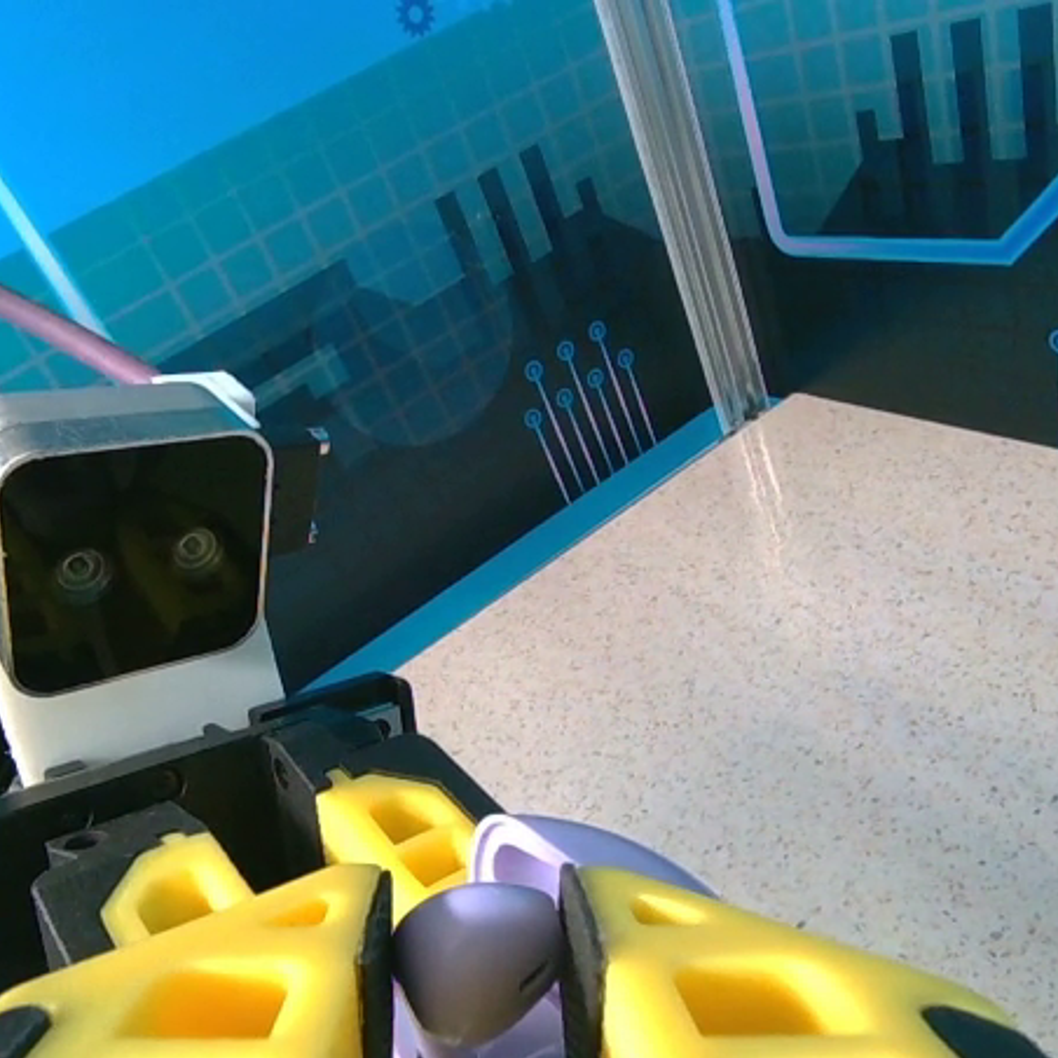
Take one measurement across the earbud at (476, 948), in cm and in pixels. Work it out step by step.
Real size ~ 1.4 cm
Endpoints: (459, 888), (502, 1034)
Size in pixels = sqrt((502 - 459)**2 + (1034 - 888)**2) = 152 px
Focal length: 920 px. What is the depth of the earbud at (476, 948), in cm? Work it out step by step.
Distance = focal length * real size / size in pixels = 920 * 1.4 / 152 = 8.5 cm
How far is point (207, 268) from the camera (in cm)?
68.1
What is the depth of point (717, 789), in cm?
54.1
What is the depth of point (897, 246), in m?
0.689
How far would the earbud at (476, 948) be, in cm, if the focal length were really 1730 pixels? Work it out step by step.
Distance = focal length * real size / size in pixels = 1730 * 1.4 / 152 = 15.9 cm
